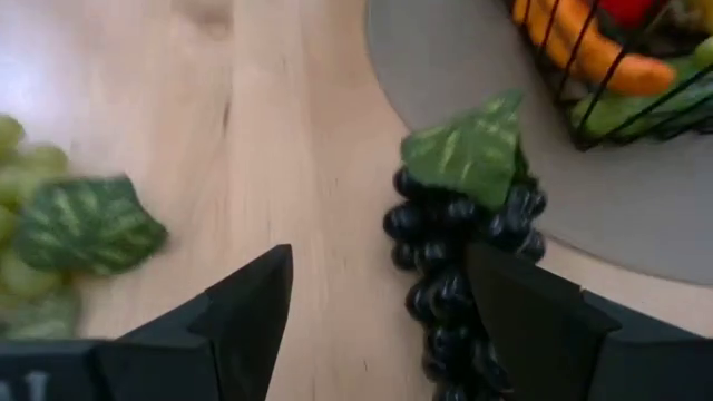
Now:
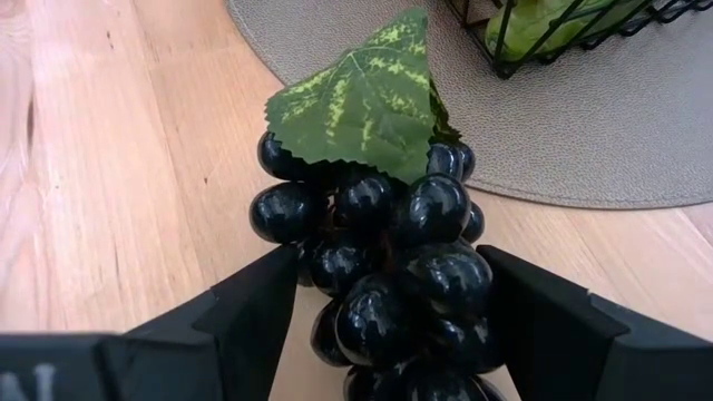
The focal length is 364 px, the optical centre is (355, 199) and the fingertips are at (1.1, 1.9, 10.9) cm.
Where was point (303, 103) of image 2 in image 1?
[426, 146]
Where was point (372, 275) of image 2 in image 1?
[457, 268]
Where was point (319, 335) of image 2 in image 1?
[410, 304]
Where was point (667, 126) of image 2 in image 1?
out of view
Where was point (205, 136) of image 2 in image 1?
[341, 148]
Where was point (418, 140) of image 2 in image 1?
[501, 181]
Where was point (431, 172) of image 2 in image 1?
[509, 204]
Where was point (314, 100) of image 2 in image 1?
[434, 145]
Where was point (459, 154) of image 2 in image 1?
[533, 197]
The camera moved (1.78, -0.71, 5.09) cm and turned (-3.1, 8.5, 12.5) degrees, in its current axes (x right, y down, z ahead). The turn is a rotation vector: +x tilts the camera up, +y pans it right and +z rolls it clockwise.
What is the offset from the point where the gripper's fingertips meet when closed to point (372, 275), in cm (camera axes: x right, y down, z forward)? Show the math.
Same point in image 1: (457, 268)
Lens distortion: small
Corrected for the turn = (457, 268) rotated by (3.1, -8.5, -12.5) degrees = (410, 229)
Disparity in y = 229 - 275 = -46 px
Pixels from centre = 229 - 199 = 30 px
Depth = (focal length * move down - pixels from centre * move ahead) / disparity = (364 * (-0.71) - 30 * 5.09) / (-46) = (-258.44 - 152.7) / (-46) = -411.14 / (-46) = 8.9 cm
Right of the camera = (x - centre x) * depth / focal length = (372 - 355) * 8.9 / 364 = 0.4 cm
Down from the camera = (y - centre y) * depth / focal length = (275 - 199) * 8.9 / 364 = 1.9 cm
From the fingertips = (right, down, depth) - fingertips = (0.4, 1.9, 8.9) - (1.1, 1.9, 10.9) = (-0.7, 0.0, -2.0) cm
Between the fingers? yes
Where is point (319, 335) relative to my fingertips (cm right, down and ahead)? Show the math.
Same point in image 1: (410, 304)
Lens distortion: small
Corrected for the turn = (410, 304) rotated by (3.1, -8.5, -12.5) degrees = (374, 274)
Disparity in y = 274 - 335 = -61 px
Pixels from centre = 274 - 199 = 75 px
Depth = (focal length * move down - pixels from centre * move ahead) / disparity = (364 * (-0.71) - 75 * 5.09) / (-61) = (-258.44 - 381.75) / (-61) = -640.19 / (-61) = 10.5 cm
Right of the camera = (x - centre x) * depth / focal length = (319 - 355) * 10.5 / 364 = -1.0 cm
Down from the camera = (y - centre y) * depth / focal length = (335 - 199) * 10.5 / 364 = 3.9 cm
From the fingertips = (right, down, depth) - fingertips = (-1.0, 3.9, 10.5) - (1.1, 1.9, 10.9) = (-2.1, 2.0, -0.4) cm
Between the fingers? no
